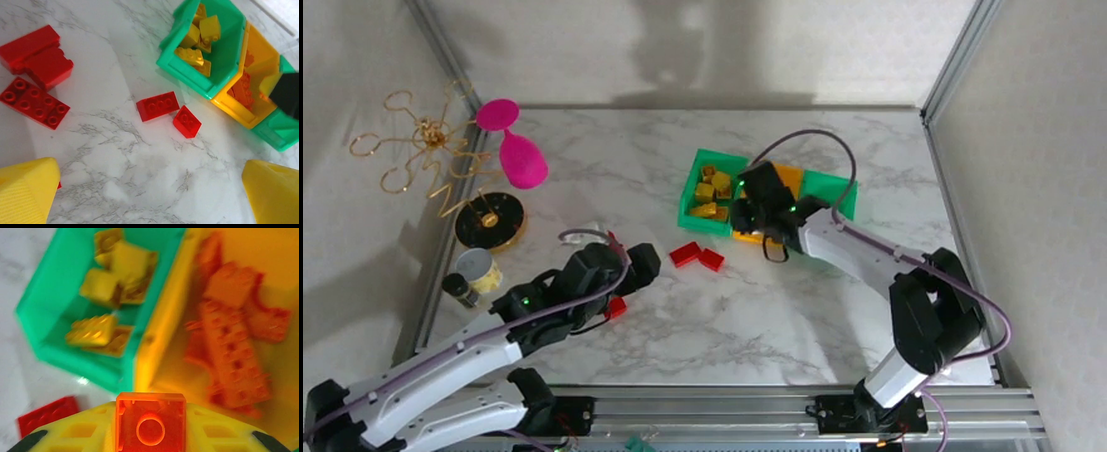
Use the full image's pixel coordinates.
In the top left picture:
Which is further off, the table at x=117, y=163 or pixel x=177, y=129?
Farther: pixel x=177, y=129
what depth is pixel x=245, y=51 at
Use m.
0.323 meters from the camera.
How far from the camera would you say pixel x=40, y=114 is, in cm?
That's 19.6 centimeters.
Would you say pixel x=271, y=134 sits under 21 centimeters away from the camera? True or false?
false
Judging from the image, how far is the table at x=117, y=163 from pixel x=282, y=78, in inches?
9.4 inches
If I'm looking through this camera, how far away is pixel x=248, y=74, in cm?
Pixel x=248, y=74 sits about 43.5 centimeters away.
